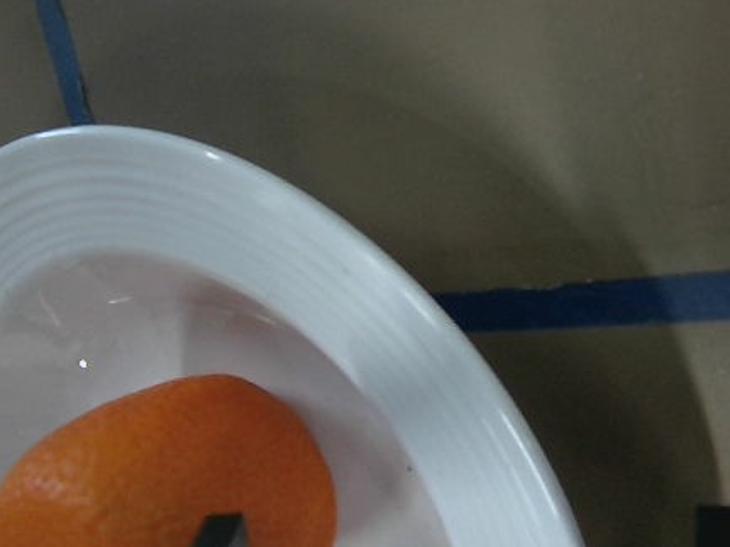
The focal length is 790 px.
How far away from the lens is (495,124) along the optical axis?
15.7 cm

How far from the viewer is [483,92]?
15.6 cm

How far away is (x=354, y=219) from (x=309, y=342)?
0.030 meters

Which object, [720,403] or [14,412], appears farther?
[14,412]

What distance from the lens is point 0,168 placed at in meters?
0.189

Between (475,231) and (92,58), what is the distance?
4.56 inches

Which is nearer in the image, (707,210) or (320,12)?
(707,210)

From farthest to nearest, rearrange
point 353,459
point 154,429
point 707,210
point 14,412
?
1. point 14,412
2. point 353,459
3. point 154,429
4. point 707,210

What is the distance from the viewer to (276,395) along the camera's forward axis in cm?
19.3

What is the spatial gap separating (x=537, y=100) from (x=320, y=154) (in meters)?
0.053

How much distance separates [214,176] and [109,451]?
60mm

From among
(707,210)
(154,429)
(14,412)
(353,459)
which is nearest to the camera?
(707,210)

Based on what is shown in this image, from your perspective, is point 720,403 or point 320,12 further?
point 320,12

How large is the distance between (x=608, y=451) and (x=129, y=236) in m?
0.115

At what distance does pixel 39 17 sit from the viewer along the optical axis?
216 millimetres

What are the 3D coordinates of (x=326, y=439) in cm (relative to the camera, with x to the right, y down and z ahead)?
(-0.9, 4.0, 19.3)

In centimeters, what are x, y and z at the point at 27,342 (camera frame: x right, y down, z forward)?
(-9.2, 1.9, 22.1)

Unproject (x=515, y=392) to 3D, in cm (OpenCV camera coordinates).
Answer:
(3.3, 2.6, 17.2)

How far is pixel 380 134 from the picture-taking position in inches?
6.74

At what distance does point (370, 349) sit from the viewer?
0.151 m

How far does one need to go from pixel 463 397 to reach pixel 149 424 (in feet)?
0.231

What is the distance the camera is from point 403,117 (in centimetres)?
16.7

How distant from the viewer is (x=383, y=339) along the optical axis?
0.484 feet
